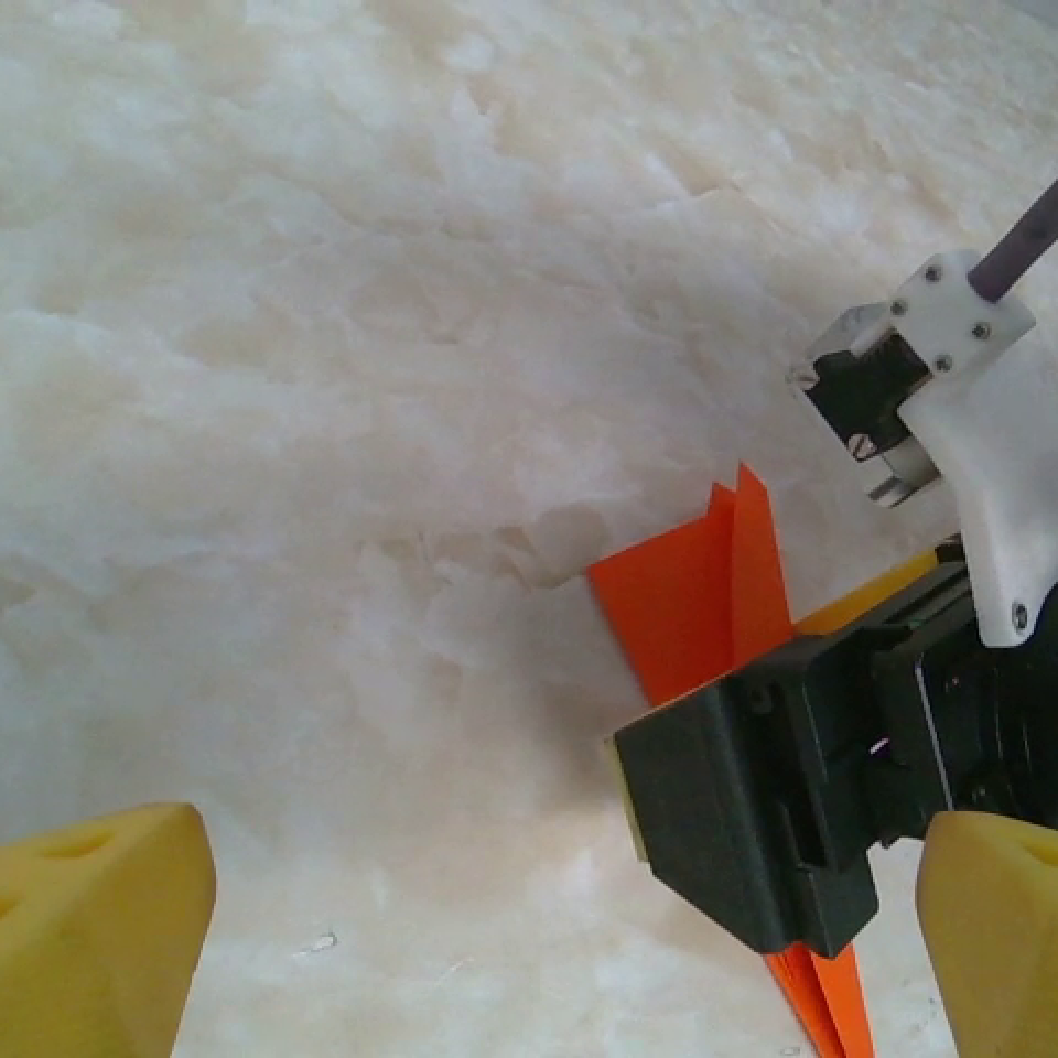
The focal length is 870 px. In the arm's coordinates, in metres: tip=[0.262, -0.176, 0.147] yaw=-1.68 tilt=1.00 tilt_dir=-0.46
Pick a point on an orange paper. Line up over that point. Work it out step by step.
Orange paper: at (693, 600)
Where the gripper would land: (291, 904)
Gap right in the image ≈ 0.115 m
Gap up in the image ≈ 0.096 m
Image right, in the arm's axes = (cos(yaw), sin(yaw)) = (cos(-1.68), sin(-1.68)) = (-0.109, -0.994)
Image up, in the arm's axes = (-sin(yaw), cos(yaw)) = (0.994, -0.109)
Move = gap right * image right + gap up * image up = 0.115 * (-0.109, -0.994) + 0.096 * (0.994, -0.109) = (0.083, -0.125) m
New position = tip + move = (0.262, -0.176) + (0.083, -0.125) = (0.345, -0.301) m
Length of the move = sqrt(0.083^2 + (-0.125)^2) = 0.150 m
Lined up before moving (within 0.02 m)? 0.150 >= 0.02, so no
